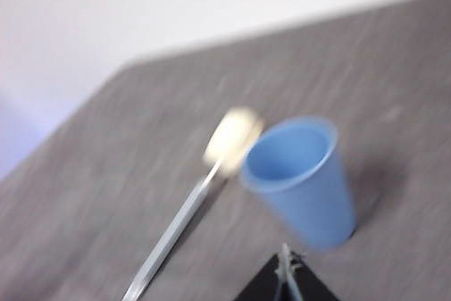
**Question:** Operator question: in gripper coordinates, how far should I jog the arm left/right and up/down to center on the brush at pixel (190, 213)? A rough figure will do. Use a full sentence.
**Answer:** The in-plane displacement from the gripper axis to the brush at pixel (190, 213) amounts to 11 cm left and 13 cm down.

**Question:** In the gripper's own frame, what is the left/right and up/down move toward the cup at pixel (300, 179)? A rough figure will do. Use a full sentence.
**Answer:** The in-plane displacement from the gripper axis to the cup at pixel (300, 179) amounts to 1 cm right and 3 cm down.

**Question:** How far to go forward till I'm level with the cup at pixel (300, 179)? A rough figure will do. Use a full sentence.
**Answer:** Only counting the approach direction, the cup at pixel (300, 179) is forward of the fingertip plane by 17 cm.

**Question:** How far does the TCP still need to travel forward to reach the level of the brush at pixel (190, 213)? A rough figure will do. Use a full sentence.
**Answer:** Depth-wise, along the approach, the brush at pixel (190, 213) lies in front of the fingers by 33 cm.

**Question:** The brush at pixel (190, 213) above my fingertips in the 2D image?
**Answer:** Yes.

